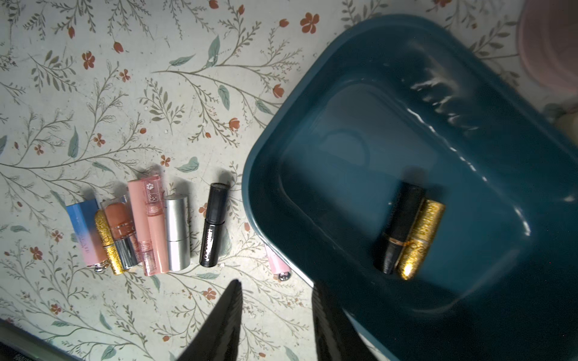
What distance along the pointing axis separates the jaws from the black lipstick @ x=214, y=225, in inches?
4.0 in

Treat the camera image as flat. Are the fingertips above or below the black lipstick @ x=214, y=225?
below

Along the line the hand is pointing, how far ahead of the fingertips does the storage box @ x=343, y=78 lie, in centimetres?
13.1 cm

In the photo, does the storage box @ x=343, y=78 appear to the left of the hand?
no

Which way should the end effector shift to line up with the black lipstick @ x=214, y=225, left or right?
left

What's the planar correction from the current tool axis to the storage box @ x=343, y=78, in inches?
right: 2.1 in, up: 3.2 in

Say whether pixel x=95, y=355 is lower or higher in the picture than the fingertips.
lower

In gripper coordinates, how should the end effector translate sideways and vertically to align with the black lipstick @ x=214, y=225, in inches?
left: 2.7 in, down: 1.8 in

